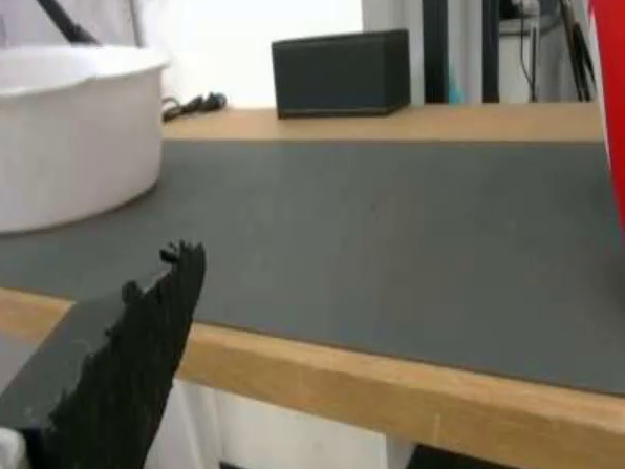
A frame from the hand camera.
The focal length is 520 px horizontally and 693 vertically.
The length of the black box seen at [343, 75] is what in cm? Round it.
around 22 cm
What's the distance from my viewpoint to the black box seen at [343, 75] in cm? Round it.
Close to 82 cm.
